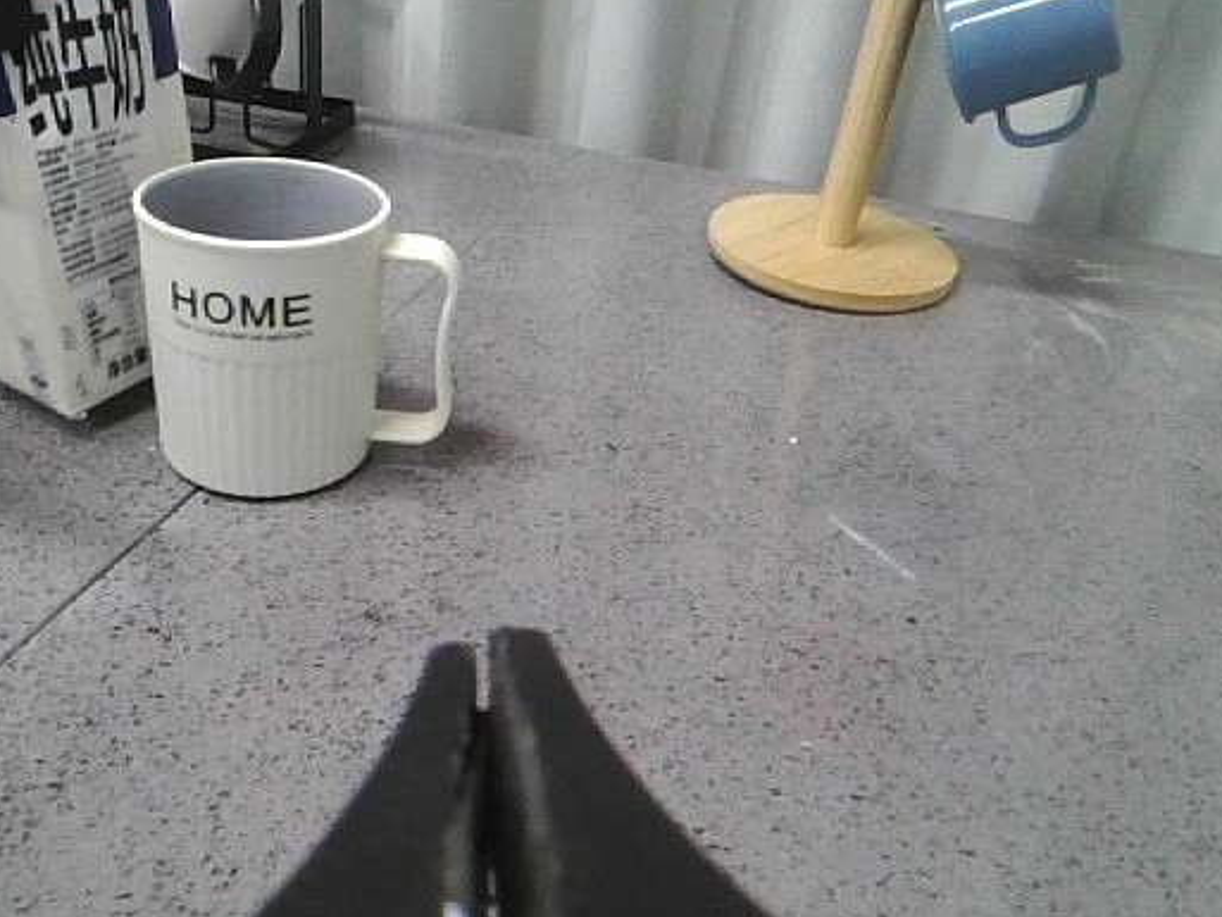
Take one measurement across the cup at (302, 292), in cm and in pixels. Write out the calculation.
Physical span ≈ 11.3 cm
Edge pixels: (287, 160), (325, 485)
Apparent span = √((325 - 287)² + (485 - 160)²) = 327 px
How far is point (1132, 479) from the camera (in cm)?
45.3
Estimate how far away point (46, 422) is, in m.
0.436
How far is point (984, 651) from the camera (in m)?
0.360
